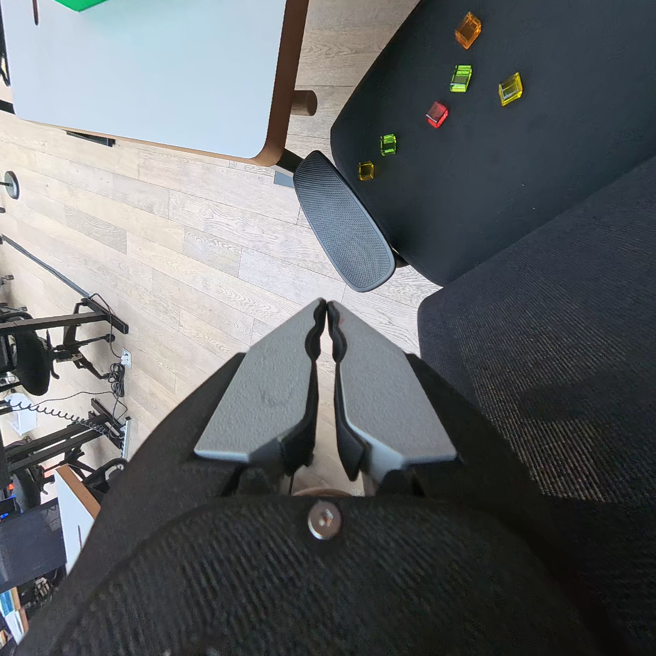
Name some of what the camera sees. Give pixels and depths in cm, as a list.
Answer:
- small green block [388, 144]: 51.7 cm
- large green block [461, 78]: 43.8 cm
- small yellow block [366, 170]: 54.2 cm
- orange block [467, 30]: 42.4 cm
- pale tabletop [141, 71]: 38.2 cm
- large yellow block [511, 89]: 42.4 cm

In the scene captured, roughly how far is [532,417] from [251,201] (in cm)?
139.0

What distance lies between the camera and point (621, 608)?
3.27 inches

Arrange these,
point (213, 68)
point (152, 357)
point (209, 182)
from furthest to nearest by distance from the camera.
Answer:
point (152, 357)
point (209, 182)
point (213, 68)

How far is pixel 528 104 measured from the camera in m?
0.428

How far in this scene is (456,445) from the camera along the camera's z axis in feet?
0.218

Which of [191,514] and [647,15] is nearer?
[191,514]

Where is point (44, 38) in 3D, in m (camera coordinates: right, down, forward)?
(-0.509, -0.520, 0.494)

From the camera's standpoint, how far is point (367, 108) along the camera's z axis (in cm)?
52.7

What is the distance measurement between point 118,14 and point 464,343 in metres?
0.625

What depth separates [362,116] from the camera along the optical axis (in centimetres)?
53.4

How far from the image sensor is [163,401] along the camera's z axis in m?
2.046

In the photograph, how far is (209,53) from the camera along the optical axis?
32.0cm

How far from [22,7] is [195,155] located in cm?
94.8

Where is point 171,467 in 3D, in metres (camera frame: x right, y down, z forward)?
(-0.035, 0.031, 0.062)

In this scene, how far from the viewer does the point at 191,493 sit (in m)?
0.057

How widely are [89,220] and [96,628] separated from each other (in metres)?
2.793

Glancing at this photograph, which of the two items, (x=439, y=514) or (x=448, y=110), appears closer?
(x=439, y=514)
